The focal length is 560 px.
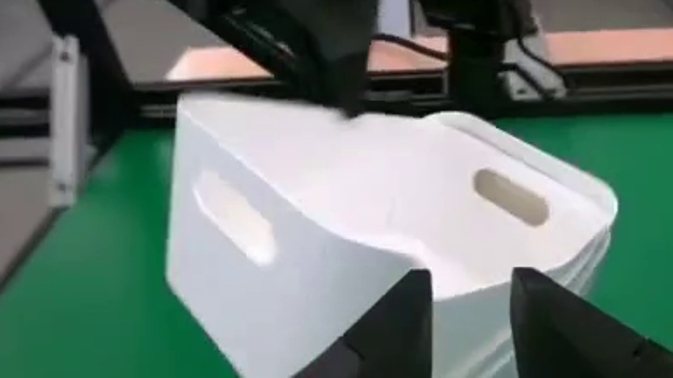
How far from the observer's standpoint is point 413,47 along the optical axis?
1.985 ft

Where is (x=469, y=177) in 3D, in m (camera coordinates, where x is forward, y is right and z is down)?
(0.313, 0.076, -0.006)

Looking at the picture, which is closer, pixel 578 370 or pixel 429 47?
pixel 578 370

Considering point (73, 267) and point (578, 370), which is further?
point (73, 267)

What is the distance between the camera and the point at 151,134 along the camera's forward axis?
0.565 m

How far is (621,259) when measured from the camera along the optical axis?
0.361 m

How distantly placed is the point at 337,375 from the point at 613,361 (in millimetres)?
33

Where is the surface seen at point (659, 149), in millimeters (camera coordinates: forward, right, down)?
(440, 274, -33)

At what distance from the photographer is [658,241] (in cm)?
36.7

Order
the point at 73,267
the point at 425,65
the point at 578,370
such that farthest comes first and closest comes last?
the point at 425,65, the point at 73,267, the point at 578,370

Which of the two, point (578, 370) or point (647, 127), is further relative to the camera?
point (647, 127)

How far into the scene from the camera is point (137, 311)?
0.395 meters

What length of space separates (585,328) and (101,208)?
47.2cm

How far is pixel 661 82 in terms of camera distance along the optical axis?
50.2 centimetres

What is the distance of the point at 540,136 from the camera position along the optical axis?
1.565 ft

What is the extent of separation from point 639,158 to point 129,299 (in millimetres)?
407

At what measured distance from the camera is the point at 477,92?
1.657 feet

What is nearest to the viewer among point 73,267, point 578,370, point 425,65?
point 578,370

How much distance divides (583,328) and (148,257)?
1.315 feet

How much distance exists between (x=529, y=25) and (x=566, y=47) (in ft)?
0.424

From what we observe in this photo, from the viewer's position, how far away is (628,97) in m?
0.481

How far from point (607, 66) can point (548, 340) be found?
0.522m

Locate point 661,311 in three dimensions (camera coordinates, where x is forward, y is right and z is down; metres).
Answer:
(0.325, 0.205, 0.077)
